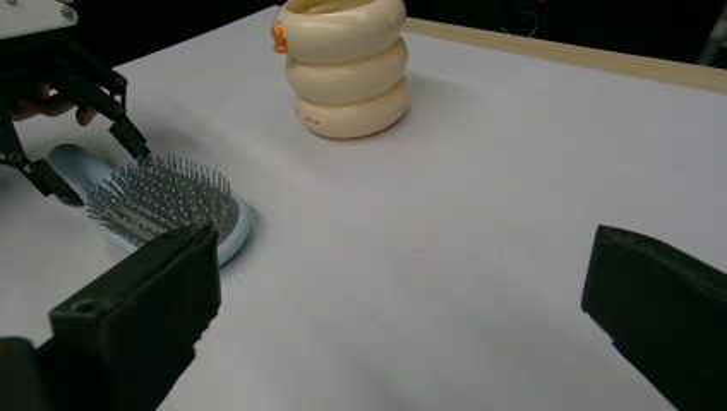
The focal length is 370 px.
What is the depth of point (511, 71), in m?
0.369
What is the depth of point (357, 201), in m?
0.261
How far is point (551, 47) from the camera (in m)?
0.444
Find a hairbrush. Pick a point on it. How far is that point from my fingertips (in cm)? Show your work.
Where the fingertips would meet: pixel (392, 227), depth ≈ 11.2 cm
Hairbrush: pixel (158, 194), depth ≈ 24.9 cm
Ahead = object depth - fingertip depth = 24.9 - 11.2 = 13.7 cm
Right of the fingertips ≈ -14.6 cm
Down from the fingertips ≈ -1.4 cm
Straight-line distance = √(ahead² + right² + down²) = √(13.7² + (-14.6)² + (-1.4)²) = 20.1 cm
